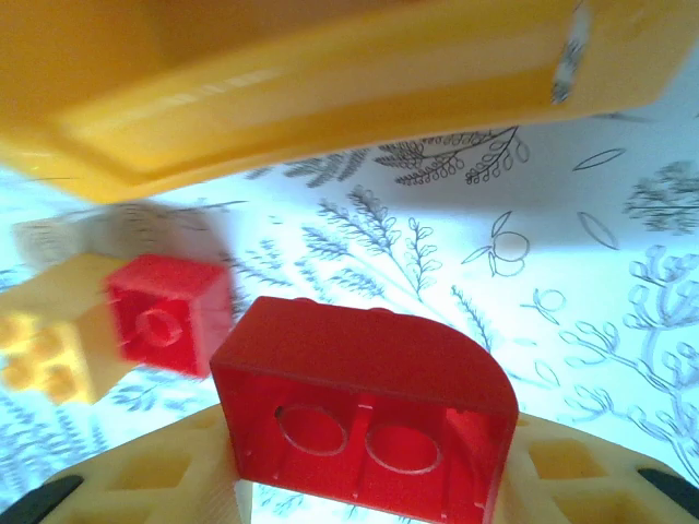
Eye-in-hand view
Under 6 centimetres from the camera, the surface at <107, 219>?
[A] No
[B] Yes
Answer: A
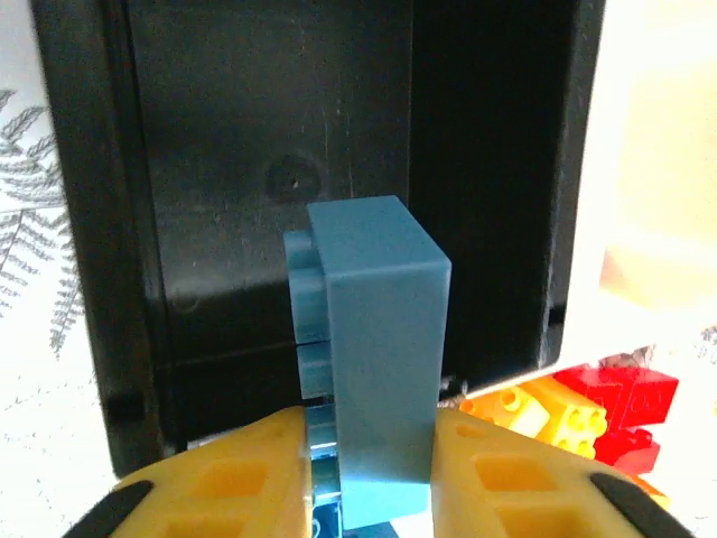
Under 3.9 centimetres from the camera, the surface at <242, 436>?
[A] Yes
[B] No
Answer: B
